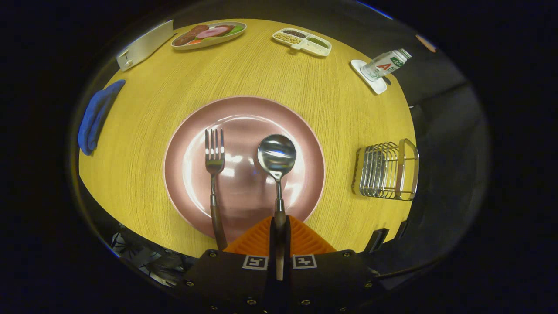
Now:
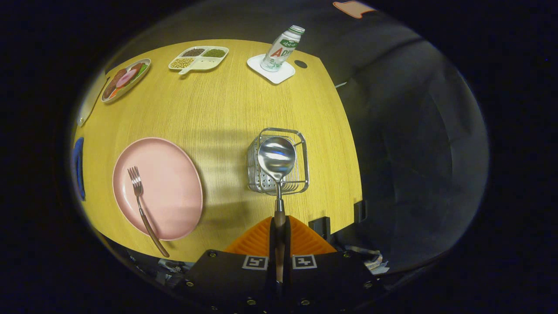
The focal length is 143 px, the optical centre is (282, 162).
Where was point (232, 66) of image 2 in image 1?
[337, 61]
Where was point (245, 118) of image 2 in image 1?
[357, 118]
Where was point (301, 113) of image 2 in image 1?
[392, 128]
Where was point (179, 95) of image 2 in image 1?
[291, 68]
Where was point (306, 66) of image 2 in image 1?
[390, 83]
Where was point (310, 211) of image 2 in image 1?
[378, 221]
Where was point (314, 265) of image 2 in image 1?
on the gripper
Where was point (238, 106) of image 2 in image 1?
[351, 103]
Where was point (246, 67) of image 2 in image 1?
[349, 67]
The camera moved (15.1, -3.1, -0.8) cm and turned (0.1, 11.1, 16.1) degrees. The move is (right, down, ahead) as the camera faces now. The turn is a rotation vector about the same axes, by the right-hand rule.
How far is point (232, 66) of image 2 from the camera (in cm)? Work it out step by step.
Same point in image 1: (337, 61)
Lens distortion: too large to triangulate
Depth by eye ≈ 30.5 cm
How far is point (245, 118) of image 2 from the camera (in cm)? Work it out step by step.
Same point in image 1: (357, 118)
Lens distortion: too large to triangulate
Depth by eye ≈ 29.1 cm
